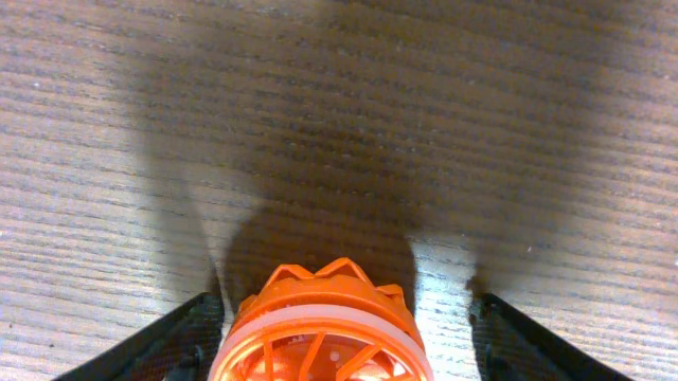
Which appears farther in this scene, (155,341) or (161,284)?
(161,284)

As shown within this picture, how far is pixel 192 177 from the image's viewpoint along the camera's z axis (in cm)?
8.2

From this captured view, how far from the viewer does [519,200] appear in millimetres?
84

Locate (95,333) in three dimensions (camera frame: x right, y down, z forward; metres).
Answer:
(-0.073, 0.042, 0.101)

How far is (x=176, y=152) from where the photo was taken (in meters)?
0.080

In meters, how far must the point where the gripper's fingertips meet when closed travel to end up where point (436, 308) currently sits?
0.028

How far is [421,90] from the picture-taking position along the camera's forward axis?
0.075m

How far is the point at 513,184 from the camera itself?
82 mm

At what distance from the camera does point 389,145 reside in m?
0.079

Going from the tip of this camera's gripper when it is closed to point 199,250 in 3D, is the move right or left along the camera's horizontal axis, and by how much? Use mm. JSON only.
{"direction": "left", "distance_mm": 36}

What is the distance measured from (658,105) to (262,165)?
0.090m

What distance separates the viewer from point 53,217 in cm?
8.7

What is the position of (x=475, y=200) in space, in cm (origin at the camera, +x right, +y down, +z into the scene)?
(3.3, 0.2, 8.4)

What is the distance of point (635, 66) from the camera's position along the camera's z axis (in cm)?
7.3

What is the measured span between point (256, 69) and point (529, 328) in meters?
0.081

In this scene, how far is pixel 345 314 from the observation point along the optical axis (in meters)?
0.071

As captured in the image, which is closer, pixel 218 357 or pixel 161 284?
pixel 218 357

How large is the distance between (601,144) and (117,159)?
0.113 meters

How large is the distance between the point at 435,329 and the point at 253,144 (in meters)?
0.072

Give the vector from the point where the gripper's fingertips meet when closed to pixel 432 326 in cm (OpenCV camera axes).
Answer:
(2.7, 0.5, 0.3)

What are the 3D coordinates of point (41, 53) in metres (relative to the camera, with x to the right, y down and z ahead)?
(-0.064, -0.029, 0.073)

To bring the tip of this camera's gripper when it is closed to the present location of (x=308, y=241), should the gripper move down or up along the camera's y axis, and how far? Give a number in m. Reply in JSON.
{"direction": "up", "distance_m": 0.021}

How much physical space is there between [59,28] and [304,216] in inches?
2.58
